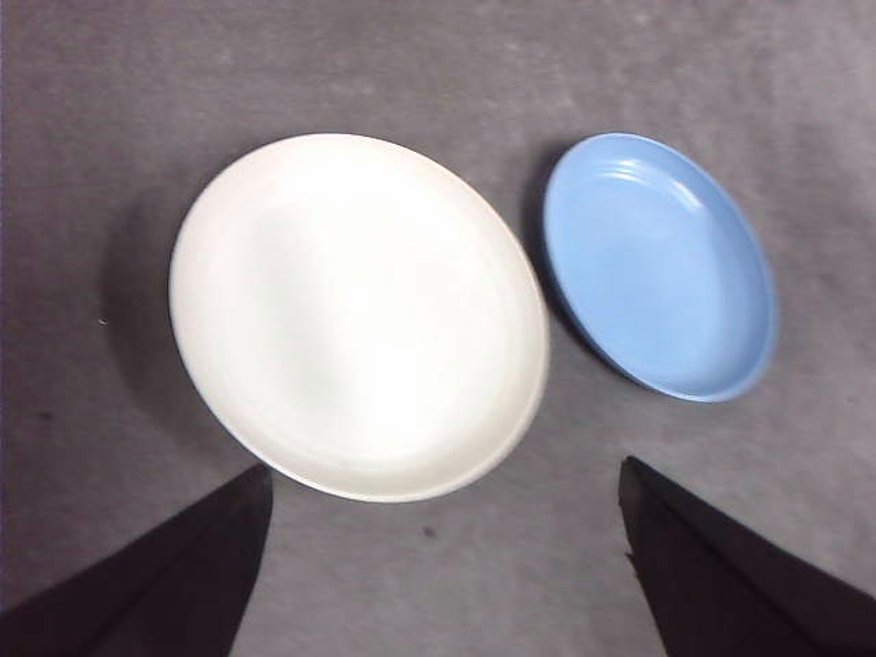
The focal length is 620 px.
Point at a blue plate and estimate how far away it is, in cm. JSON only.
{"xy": [661, 270], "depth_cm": 46.2}
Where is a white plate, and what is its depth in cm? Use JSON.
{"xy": [357, 307], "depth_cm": 34.6}
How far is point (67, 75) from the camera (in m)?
0.318
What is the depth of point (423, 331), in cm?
35.8
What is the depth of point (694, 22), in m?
0.610
